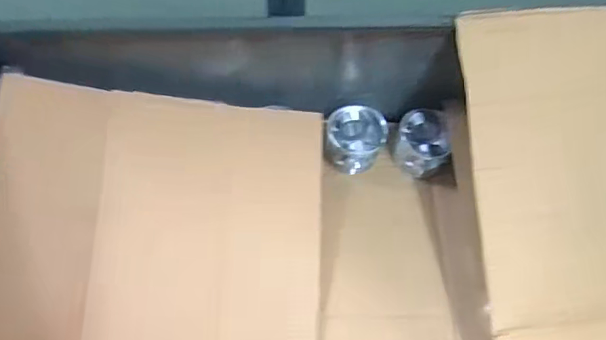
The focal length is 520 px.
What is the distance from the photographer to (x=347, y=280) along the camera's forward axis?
778mm

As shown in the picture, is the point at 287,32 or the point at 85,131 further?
the point at 287,32

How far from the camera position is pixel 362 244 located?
0.802 meters

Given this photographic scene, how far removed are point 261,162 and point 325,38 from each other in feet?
0.695

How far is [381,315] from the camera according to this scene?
757mm

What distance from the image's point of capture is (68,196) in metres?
0.681

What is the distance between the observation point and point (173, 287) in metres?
0.711

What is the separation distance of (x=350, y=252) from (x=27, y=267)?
0.440 metres

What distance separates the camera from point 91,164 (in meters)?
0.707

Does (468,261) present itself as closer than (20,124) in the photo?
No

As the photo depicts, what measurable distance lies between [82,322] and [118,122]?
0.896 feet

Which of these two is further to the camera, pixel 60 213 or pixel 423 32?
pixel 423 32

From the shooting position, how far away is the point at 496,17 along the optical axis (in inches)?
28.81

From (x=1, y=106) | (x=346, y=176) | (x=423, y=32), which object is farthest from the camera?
(x=346, y=176)

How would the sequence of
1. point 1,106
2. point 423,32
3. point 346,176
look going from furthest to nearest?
point 346,176 > point 423,32 > point 1,106

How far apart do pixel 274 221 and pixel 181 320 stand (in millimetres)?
189

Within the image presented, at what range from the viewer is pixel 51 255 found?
0.654 metres

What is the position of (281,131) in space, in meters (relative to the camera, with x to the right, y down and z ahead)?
(-0.033, -0.060, 0.797)

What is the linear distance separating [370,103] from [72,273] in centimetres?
50.6

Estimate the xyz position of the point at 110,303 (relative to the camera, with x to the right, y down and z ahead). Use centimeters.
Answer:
(-25.1, 17.4, 67.6)

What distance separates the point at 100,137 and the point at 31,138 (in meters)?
0.086

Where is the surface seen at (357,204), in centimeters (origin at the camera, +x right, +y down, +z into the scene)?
(8.6, 5.5, 81.9)

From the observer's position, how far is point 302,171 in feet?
2.575
